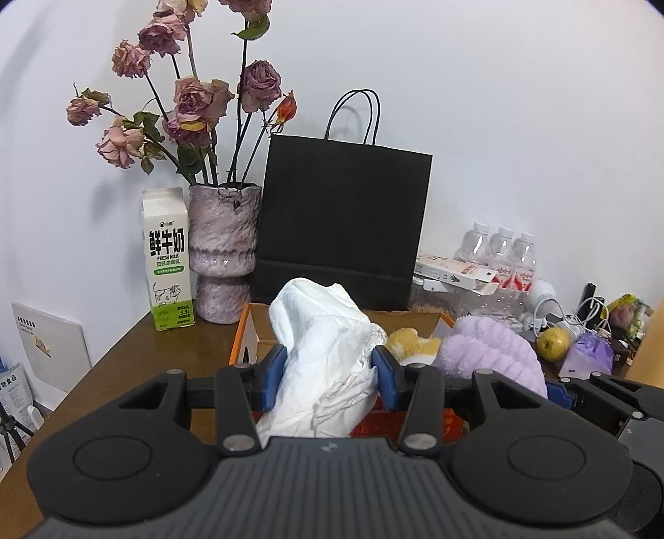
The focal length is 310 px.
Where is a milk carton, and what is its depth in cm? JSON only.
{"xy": [164, 210], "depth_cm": 42.4}
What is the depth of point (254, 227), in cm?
49.6
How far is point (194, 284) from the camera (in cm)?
53.1
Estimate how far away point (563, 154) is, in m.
0.51
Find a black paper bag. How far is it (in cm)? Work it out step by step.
Location: (342, 208)
Endpoints: (263, 189), (424, 211)
Apparent size = √((424 − 263)² + (211 − 189)²) = 162 px
Physical size ≈ 24.8 cm
Depth = focal length × physical size / apparent size = 310 × 24.8 / 162 = 47.5 cm
